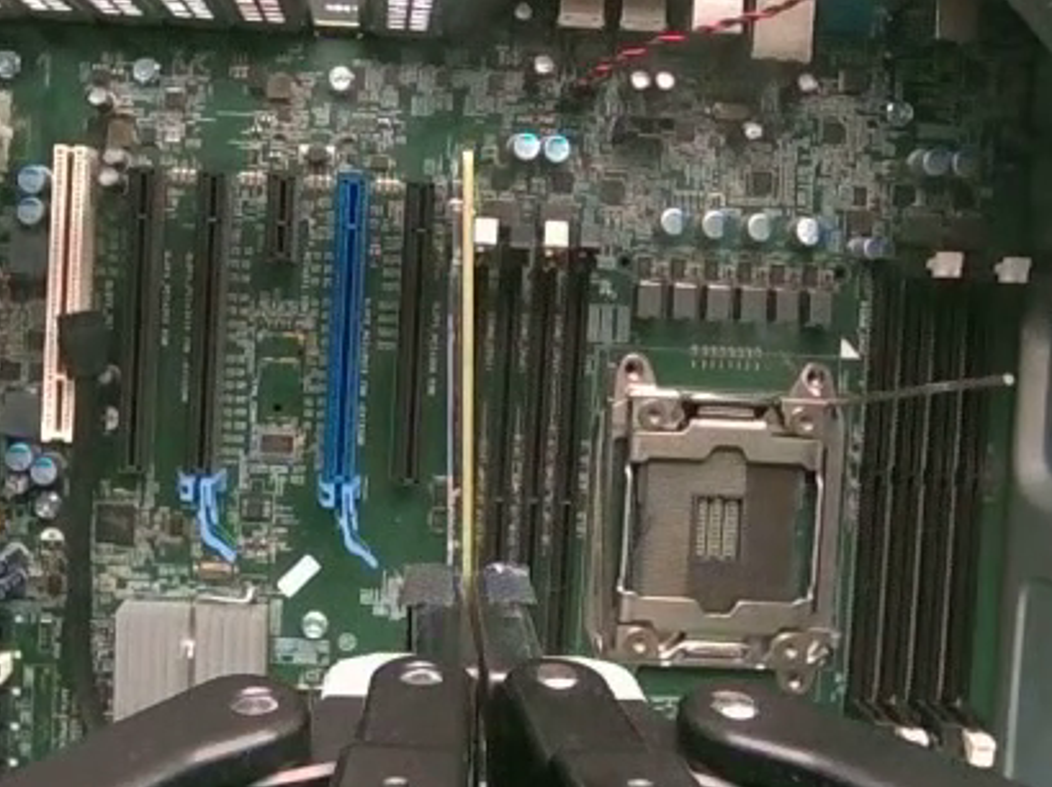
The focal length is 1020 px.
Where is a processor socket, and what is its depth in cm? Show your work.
Location: (718, 487)
Endpoints: (709, 666), (721, 393)
Size in pixels = √((721 − 709)² + (666 − 393)²) = 273 px
Actual size ≈ 8.3 cm
Distance = focal length × actual size / size in pixels = 1020 × 8.3 / 273 = 31.0 cm
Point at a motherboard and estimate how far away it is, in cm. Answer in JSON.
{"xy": [438, 304], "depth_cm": 30.6}
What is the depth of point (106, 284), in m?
0.305
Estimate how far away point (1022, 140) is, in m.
0.305
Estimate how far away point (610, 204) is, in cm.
30.8
